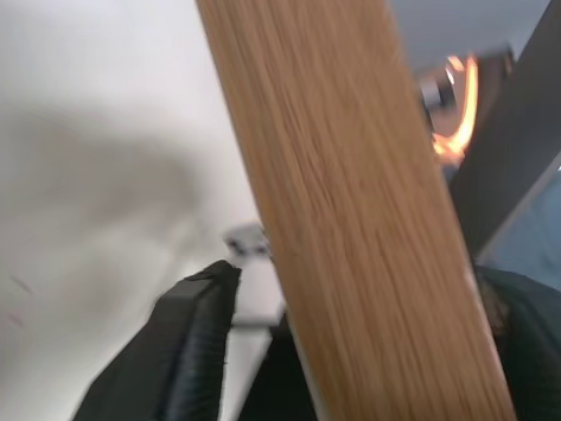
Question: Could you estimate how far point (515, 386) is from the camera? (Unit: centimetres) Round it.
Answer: 7 cm

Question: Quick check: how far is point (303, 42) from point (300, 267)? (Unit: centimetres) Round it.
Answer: 4 cm

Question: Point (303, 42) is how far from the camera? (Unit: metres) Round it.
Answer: 0.09 m

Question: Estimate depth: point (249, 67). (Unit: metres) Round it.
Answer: 0.09 m

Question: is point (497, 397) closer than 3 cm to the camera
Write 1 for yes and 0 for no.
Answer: 0

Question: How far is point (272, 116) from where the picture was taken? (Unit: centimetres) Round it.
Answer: 9 cm

